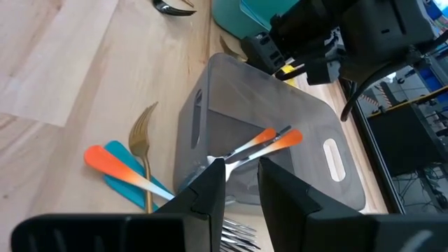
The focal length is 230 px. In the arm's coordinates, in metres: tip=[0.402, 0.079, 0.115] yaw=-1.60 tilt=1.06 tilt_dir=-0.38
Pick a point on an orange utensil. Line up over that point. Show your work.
Orange utensil: pixel (100, 159)
Spot straight below the gripper: (158, 218)
Error right in the image ≈ -0.059 m
Error up in the image ≈ 0.035 m
Image right, in the arm's axes = (cos(yaw), sin(yaw)) = (cos(-1.60), sin(-1.60)) = (-0.029, -1.000)
Image up, in the arm's axes = (-sin(yaw), cos(yaw)) = (1.000, -0.029)
Move = error right * image right + error up * image up = -0.059 * (-0.029, -1.000) + 0.035 * (1.000, -0.029) = (0.037, 0.058) m
Target = tip + move = (0.402, 0.079) + (0.037, 0.058) = (0.439, 0.137) m
Length of the move = sqrt(0.037^2 + 0.058^2) = 0.069 m
Lined up to begin with (within 0.02 m)? 0.069 >= 0.02, so no
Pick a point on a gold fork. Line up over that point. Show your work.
Gold fork: pixel (138, 140)
Spot straight below the gripper: (158, 218)
Error right in the image ≈ -0.033 m
Error up in the image ≈ 0.063 m
Image right, in the arm's axes = (cos(yaw), sin(yaw)) = (cos(-1.60), sin(-1.60)) = (-0.029, -1.000)
Image up, in the arm's axes = (-sin(yaw), cos(yaw)) = (1.000, -0.029)
Move = error right * image right + error up * image up = -0.033 * (-0.029, -1.000) + 0.063 * (1.000, -0.029) = (0.064, 0.031) m
Target = tip + move = (0.402, 0.079) + (0.064, 0.031) = (0.466, 0.110) m
Length of the move = sqrt(0.064^2 + 0.031^2) = 0.071 m
Lined up to begin with (within 0.02 m)? 0.071 >= 0.02, so no
